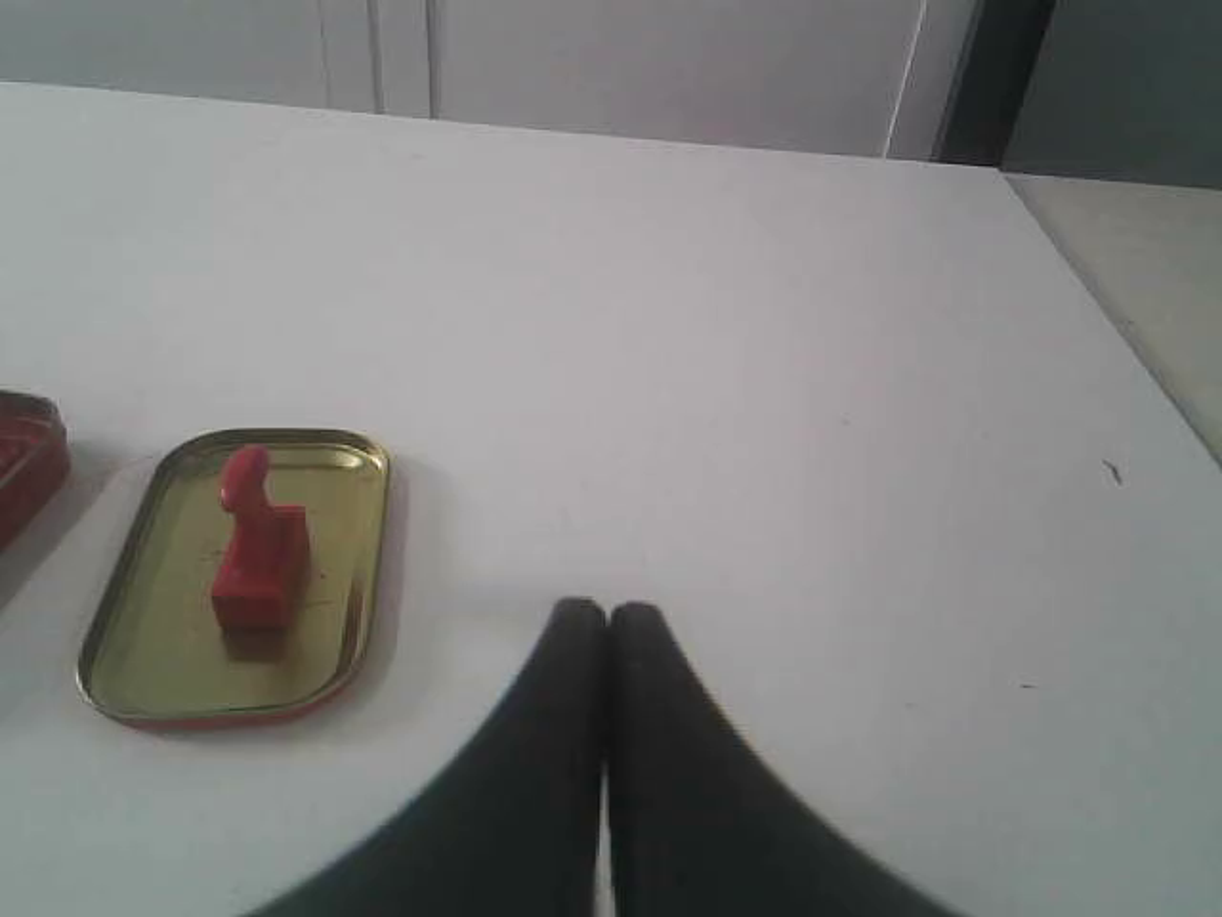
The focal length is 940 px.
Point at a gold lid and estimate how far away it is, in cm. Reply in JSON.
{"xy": [163, 660], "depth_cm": 31.0}
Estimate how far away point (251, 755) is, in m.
0.28
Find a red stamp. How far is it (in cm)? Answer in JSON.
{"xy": [249, 554], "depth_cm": 31.9}
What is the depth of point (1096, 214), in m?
0.64
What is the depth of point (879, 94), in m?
0.75
